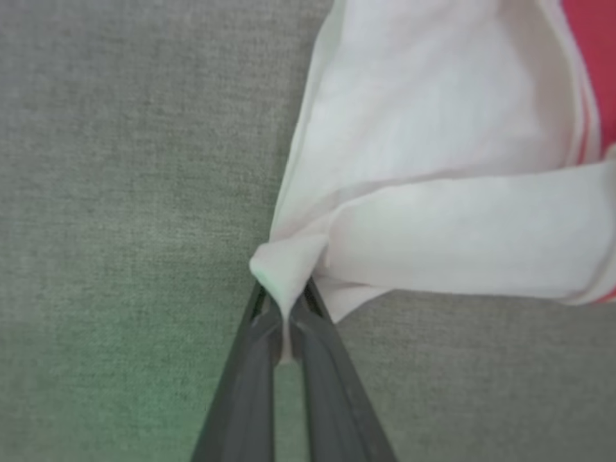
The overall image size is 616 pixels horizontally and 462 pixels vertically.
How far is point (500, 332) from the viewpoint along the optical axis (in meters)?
0.103

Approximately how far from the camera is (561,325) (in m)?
0.104

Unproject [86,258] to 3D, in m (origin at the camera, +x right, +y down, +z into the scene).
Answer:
(-0.067, 0.008, 0.091)

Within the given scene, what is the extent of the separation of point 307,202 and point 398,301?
4.2 centimetres

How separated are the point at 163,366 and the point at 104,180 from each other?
0.060m

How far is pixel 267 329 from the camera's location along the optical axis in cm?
7.1

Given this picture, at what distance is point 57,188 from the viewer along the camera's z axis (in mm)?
88

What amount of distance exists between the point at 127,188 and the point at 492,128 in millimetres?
111

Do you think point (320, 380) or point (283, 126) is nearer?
point (320, 380)

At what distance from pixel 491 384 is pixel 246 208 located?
0.317 ft

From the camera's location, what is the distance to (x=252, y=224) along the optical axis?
0.306 feet

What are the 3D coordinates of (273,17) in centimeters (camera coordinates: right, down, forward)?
(-1.0, -6.2, 8.8)

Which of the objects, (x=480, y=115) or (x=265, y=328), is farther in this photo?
(x=480, y=115)

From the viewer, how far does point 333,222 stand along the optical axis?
0.091m

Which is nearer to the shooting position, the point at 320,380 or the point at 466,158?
the point at 320,380

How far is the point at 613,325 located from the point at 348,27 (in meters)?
0.126

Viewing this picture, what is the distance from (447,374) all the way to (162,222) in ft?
0.331

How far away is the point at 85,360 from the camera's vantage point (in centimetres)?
9.5

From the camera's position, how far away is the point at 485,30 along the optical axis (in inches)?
3.68

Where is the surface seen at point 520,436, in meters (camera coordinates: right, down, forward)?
(0.072, 0.070, 0.109)

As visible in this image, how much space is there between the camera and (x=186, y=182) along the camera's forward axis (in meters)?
0.091
